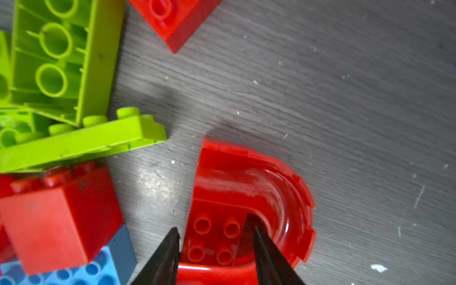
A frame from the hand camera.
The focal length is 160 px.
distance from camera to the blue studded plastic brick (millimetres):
92
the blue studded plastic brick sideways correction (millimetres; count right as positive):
-62
